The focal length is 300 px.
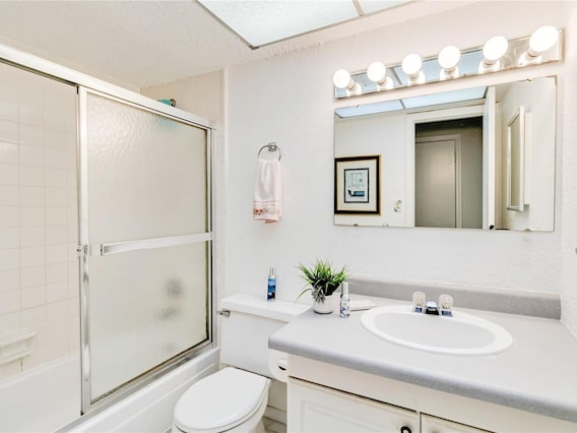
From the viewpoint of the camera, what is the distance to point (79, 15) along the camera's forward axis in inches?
56.2

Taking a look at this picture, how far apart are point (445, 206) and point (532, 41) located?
70cm

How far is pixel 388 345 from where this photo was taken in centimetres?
90

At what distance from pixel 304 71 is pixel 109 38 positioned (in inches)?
41.1

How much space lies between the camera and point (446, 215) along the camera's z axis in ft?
4.30

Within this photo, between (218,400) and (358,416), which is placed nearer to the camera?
(358,416)

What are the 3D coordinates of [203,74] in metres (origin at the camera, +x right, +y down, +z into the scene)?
(-0.56, -0.94, 1.99)

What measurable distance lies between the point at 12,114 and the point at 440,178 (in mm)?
2217

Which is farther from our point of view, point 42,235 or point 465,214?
point 42,235

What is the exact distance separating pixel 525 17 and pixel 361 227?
109cm

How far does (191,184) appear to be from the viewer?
6.18 ft

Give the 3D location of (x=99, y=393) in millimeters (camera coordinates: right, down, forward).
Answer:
(-854, 803, 1386)

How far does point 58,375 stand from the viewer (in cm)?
180

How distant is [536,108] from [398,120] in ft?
1.74

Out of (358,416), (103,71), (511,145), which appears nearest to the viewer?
(358,416)

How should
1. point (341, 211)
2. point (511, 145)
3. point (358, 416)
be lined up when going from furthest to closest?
point (341, 211) > point (511, 145) > point (358, 416)

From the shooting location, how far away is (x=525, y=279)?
117cm

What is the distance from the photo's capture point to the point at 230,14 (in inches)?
53.9

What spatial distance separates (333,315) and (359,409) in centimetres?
36

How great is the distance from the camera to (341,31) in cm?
148

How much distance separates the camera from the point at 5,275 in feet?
5.35

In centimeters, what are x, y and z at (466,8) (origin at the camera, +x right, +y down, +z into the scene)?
(77, -90, 126)

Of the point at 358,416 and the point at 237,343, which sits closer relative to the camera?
the point at 358,416
